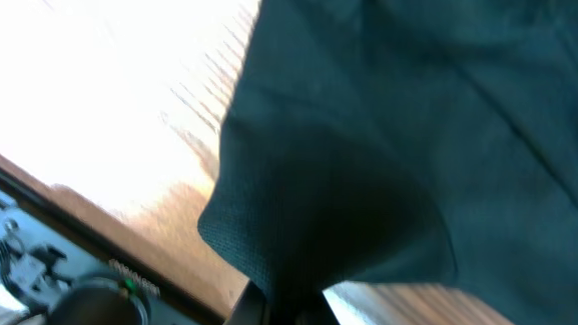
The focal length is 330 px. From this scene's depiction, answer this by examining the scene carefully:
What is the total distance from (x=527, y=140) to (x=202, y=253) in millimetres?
259

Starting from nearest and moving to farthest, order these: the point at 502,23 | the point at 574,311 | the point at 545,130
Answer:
the point at 502,23
the point at 545,130
the point at 574,311

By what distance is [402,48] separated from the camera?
215 millimetres

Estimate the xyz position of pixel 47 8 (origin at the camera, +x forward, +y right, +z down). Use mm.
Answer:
(207, -156, -100)

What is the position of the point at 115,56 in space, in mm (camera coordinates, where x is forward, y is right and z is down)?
(217, -117, -72)

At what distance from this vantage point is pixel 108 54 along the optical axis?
0.710ft

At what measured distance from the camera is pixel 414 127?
0.750ft

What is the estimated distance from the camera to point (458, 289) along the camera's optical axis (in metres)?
0.279

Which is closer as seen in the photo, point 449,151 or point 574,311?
point 449,151

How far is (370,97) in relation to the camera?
223 mm

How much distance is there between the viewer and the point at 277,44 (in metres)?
0.214

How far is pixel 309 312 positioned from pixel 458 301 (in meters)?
0.280

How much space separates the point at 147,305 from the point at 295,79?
198 mm

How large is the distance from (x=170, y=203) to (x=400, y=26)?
0.207 meters

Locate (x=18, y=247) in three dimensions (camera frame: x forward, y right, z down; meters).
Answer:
(0.234, -0.198, 0.062)

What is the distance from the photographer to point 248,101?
0.225 metres

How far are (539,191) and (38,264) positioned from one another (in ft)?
1.240

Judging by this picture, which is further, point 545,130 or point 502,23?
point 545,130

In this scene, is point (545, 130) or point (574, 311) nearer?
point (545, 130)

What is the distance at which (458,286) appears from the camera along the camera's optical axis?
10.82 inches

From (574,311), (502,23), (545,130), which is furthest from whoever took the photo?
(574,311)

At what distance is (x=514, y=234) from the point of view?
0.253 metres

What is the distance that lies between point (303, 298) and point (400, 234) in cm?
19.4
